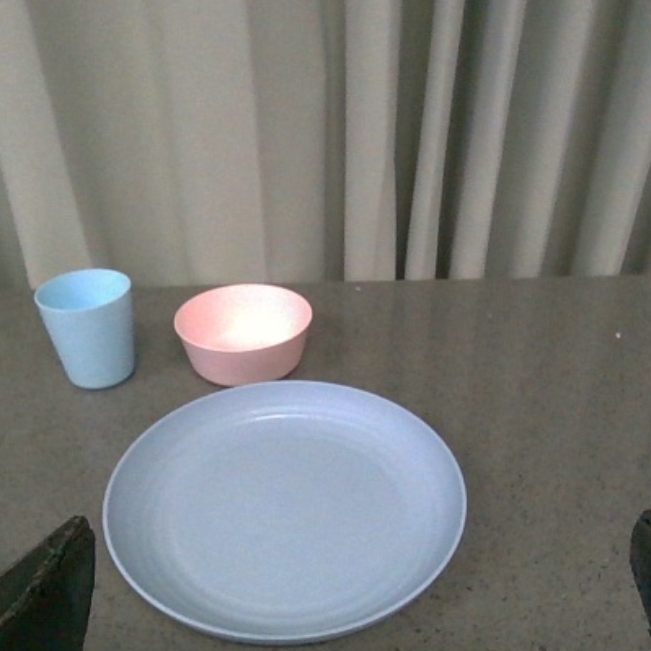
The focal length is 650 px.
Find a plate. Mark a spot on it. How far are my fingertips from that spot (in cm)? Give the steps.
Where the fingertips would meet: at (358, 531), depth ≈ 10.0 cm
Plate: at (279, 513), depth ≈ 41.8 cm
Ahead = object depth - fingertip depth = 41.8 - 10.0 = 31.8 cm
Right of the fingertips ≈ -2.5 cm
Down from the fingertips ≈ 5.9 cm
Total distance = √(ahead² + right² + down²) = √(31.8² + (-2.5)² + 5.9²) = 32.4 cm
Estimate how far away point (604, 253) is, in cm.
71.9
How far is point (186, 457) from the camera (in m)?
0.455
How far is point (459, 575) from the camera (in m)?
0.380
